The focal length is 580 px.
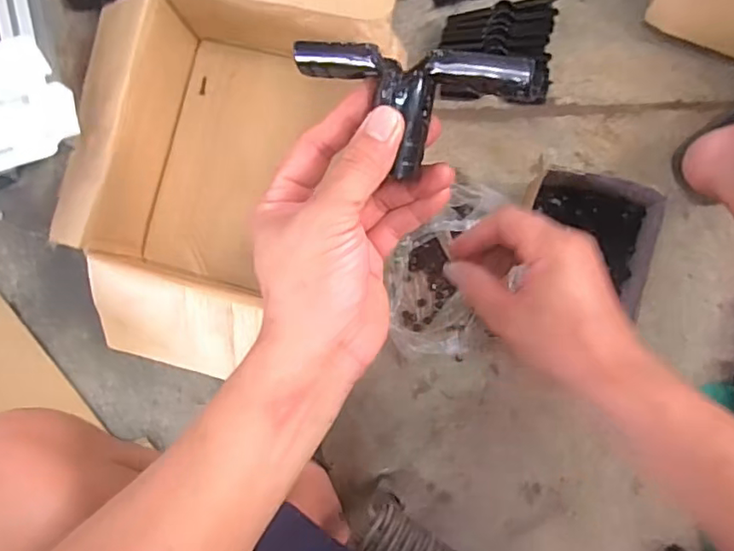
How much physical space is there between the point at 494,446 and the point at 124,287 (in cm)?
48.0

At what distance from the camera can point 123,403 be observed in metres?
0.753

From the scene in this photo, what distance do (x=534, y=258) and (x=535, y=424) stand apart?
40.4cm

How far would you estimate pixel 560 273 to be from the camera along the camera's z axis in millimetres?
360

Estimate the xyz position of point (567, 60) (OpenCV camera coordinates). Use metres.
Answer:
(0.246, -0.264, 0.739)

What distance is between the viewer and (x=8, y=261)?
0.764 meters

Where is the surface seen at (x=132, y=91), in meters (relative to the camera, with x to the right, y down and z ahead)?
(-0.268, -0.208, 0.652)

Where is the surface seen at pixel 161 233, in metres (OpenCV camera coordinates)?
(-0.275, -0.056, 0.758)

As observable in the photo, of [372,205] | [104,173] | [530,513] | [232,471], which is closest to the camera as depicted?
[232,471]

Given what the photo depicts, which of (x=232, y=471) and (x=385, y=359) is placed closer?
(x=232, y=471)

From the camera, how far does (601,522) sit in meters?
0.700

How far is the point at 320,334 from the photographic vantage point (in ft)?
0.890

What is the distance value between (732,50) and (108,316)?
0.777 meters

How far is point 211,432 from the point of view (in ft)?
0.886

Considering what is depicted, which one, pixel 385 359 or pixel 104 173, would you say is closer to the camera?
pixel 104 173

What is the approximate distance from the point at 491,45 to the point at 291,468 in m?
0.598

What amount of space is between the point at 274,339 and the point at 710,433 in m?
0.253

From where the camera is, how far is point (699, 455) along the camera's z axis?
331mm

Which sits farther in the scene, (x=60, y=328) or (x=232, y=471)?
(x=60, y=328)

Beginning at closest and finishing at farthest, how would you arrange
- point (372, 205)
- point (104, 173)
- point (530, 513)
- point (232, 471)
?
1. point (232, 471)
2. point (372, 205)
3. point (104, 173)
4. point (530, 513)

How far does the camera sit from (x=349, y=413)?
71.6cm

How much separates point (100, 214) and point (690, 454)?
59.6 cm

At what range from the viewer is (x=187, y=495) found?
261 millimetres
